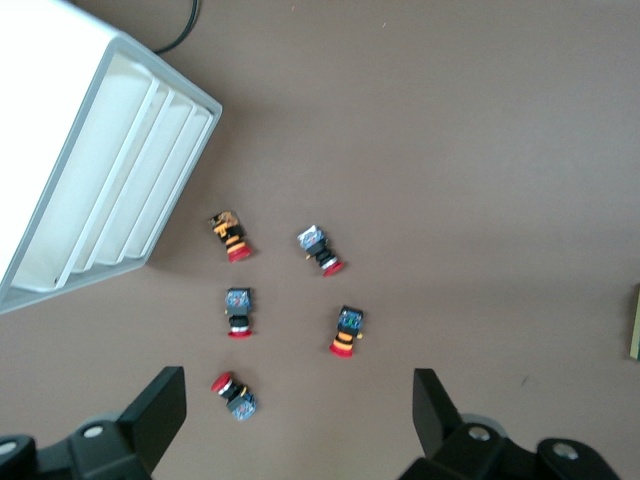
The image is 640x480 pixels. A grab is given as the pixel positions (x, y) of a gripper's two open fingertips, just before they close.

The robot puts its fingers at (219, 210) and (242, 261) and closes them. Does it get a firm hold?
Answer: Yes

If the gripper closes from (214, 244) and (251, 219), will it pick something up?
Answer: Yes

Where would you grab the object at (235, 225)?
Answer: [[213, 244], [253, 223]]

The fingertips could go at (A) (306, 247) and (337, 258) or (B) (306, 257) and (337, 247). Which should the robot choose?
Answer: B

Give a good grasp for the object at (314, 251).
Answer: [[306, 258], [333, 242]]

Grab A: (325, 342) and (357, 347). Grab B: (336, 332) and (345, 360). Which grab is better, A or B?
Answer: A

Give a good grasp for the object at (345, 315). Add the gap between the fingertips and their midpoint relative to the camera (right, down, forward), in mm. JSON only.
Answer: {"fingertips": [[330, 325], [363, 334]], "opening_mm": 55, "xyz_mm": [38, 137, 622]}

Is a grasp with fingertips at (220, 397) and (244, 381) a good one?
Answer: Yes

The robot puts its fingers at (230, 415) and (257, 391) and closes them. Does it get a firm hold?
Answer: Yes

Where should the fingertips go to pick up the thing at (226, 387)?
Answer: [[220, 411], [254, 379]]

